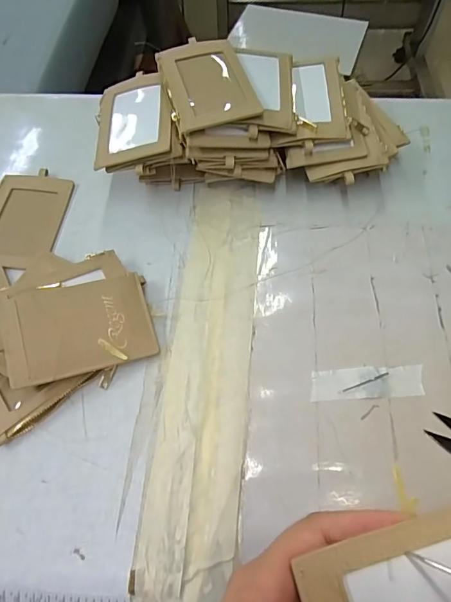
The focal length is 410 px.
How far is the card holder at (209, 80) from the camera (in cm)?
37.6
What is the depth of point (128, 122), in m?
0.385
